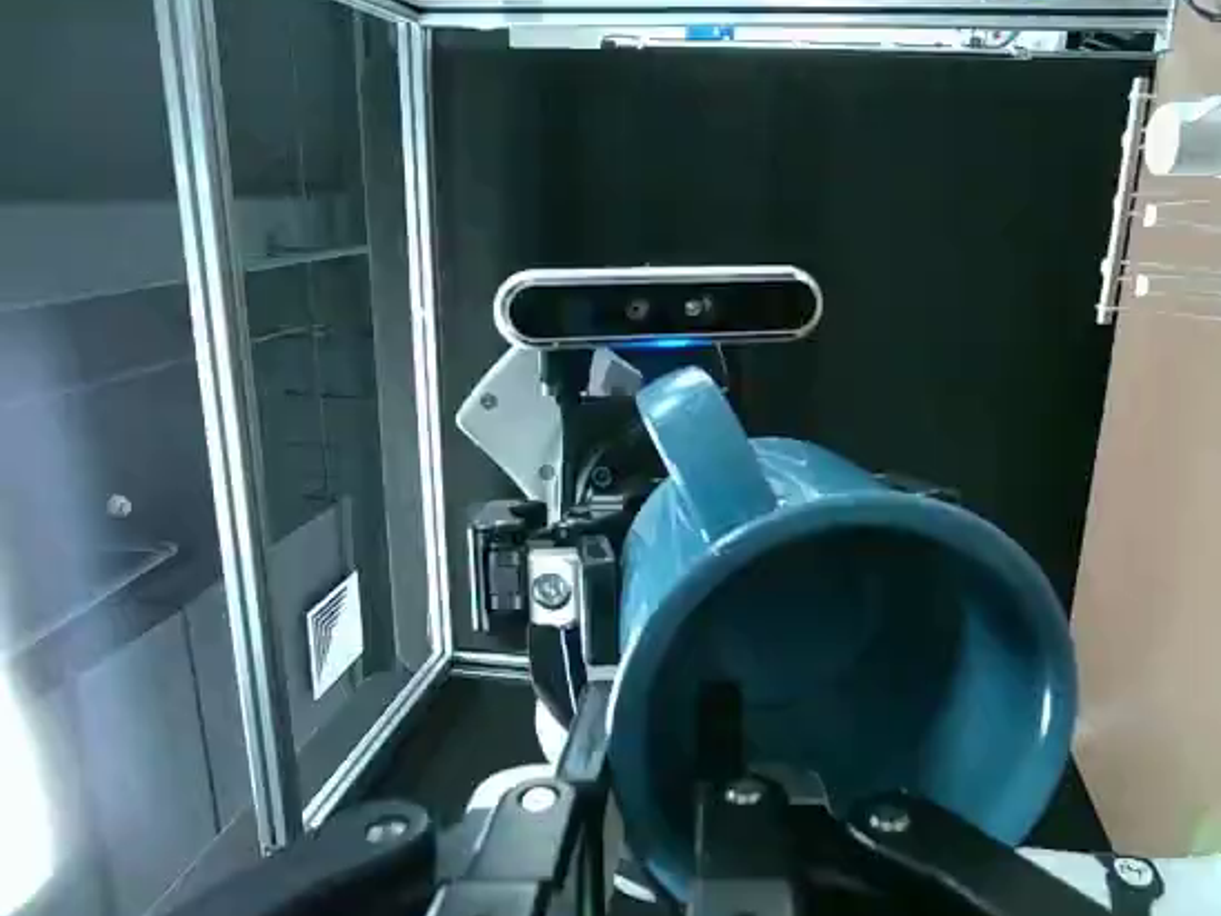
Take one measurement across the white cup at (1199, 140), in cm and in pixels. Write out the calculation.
Physical span ≈ 7.6 cm
Edge pixels: (1199, 98), (1199, 176)
Span in pixels = 176 - 98 = 78 px
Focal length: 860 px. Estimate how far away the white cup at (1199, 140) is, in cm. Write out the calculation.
Distance from the camera = focal length × physical span / span in pixels = 860 × 7.6 / 78 = 83.8 cm
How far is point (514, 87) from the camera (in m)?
1.371
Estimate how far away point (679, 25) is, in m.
1.344
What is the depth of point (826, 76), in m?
1.317
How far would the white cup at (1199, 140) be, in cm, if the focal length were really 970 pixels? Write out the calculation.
Distance from the camera = focal length × physical span / span in pixels = 970 × 7.6 / 78 = 94.5 cm
